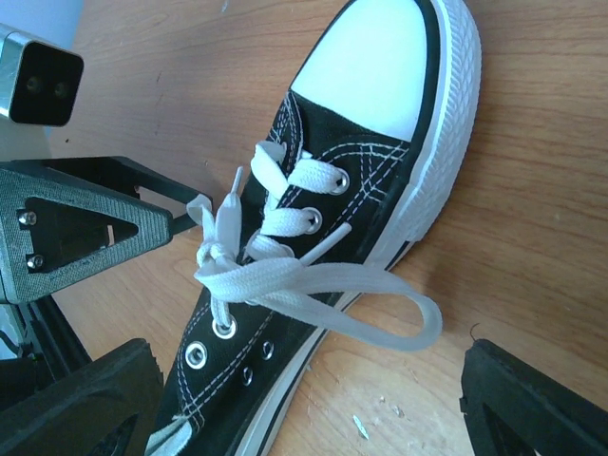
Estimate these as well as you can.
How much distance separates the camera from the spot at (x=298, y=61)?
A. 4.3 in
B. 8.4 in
B.
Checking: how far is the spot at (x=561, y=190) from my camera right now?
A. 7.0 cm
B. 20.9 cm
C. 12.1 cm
C.
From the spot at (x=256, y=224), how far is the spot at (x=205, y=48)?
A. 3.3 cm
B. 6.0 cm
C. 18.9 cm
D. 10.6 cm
C.
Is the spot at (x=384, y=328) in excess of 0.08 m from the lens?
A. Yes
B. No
A.
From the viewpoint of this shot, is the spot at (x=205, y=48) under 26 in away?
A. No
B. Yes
B.
